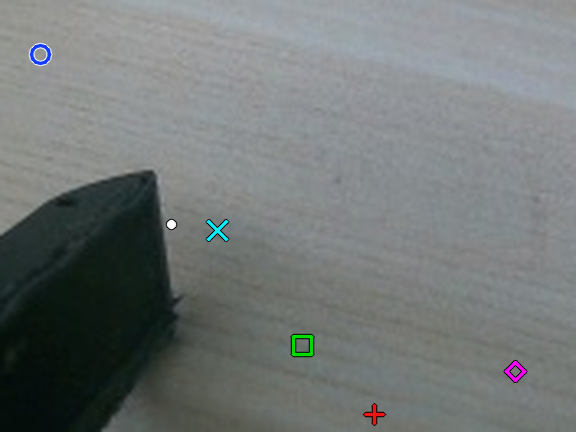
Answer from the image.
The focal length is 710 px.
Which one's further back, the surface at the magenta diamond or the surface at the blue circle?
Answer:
the surface at the blue circle
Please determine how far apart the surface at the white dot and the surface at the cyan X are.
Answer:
0.007 m
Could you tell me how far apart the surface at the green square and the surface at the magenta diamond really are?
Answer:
0.029 m
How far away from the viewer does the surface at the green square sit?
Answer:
0.101 m
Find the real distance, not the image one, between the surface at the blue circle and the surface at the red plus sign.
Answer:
0.081 m
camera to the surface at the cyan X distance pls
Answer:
0.110 m
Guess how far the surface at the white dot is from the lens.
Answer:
0.111 m
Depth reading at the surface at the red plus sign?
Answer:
0.096 m
